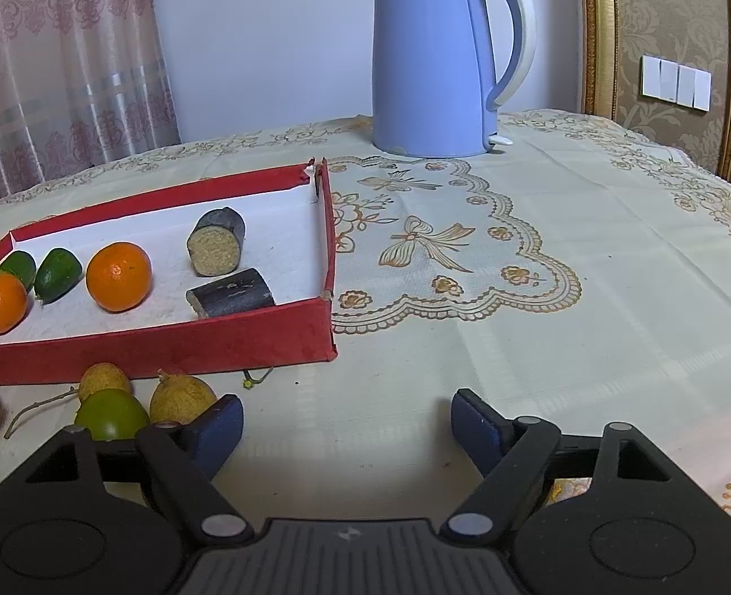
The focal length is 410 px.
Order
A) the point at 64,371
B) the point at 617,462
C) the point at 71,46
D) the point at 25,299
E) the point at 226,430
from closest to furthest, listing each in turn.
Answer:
the point at 617,462, the point at 226,430, the point at 64,371, the point at 25,299, the point at 71,46

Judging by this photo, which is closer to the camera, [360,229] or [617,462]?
[617,462]

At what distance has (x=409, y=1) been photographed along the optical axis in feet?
1.18

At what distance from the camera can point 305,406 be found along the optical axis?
0.17 metres

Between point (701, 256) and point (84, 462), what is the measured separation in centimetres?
37.1

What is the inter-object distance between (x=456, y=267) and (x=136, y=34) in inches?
54.04

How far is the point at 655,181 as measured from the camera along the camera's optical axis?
379mm

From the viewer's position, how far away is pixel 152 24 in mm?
1017

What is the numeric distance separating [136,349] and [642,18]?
0.99 metres

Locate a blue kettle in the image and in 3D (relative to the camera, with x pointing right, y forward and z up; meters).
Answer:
(436, 56), at (0.077, 0.386, 0.252)

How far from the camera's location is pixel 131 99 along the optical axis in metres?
1.09

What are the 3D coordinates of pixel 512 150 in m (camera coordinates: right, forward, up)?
(0.174, 0.454, 0.172)

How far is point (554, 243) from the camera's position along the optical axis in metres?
0.27

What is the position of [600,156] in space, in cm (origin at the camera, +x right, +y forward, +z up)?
(29.2, 44.2, 17.3)

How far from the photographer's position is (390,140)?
0.46 metres

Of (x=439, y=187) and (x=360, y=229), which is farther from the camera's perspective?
(x=439, y=187)

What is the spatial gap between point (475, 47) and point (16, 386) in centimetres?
49.5

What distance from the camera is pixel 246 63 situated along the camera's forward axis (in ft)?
3.46
